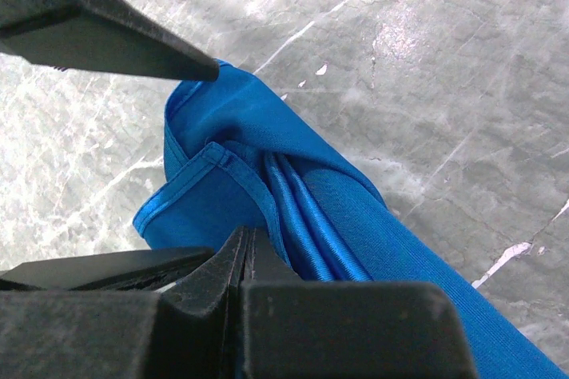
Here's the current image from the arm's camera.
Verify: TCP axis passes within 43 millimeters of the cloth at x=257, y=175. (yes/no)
Yes

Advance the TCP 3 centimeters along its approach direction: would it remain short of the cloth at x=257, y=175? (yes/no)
No

